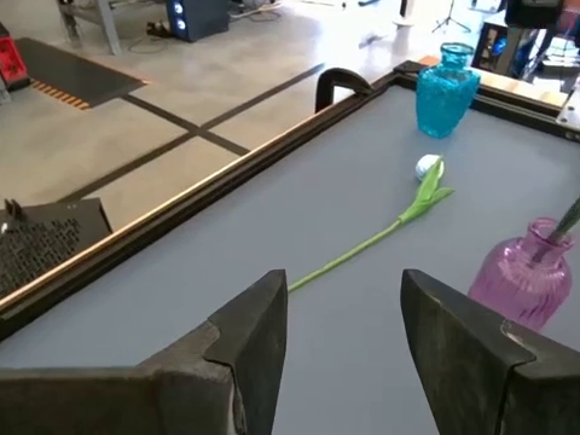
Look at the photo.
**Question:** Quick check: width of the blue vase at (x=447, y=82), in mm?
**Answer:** ~84 mm

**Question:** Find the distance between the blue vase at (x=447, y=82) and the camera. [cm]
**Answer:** ~55.1 cm

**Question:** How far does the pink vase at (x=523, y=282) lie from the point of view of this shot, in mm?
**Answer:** ~277 mm

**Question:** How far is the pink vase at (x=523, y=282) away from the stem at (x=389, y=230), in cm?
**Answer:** ~18.4 cm

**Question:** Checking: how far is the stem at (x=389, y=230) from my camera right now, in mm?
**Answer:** ~448 mm

